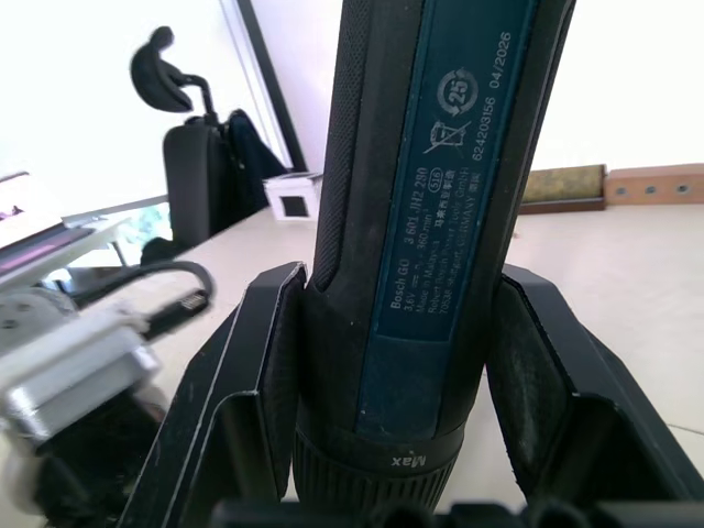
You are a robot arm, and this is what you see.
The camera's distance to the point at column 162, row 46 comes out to 87.0 cm.
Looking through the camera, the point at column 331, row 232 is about 7.3 cm away.
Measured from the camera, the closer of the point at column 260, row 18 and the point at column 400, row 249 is the point at column 400, row 249.
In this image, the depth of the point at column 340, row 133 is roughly 6.7 cm.
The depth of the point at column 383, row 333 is 7.2 cm.
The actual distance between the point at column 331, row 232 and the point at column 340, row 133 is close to 1.6 cm.
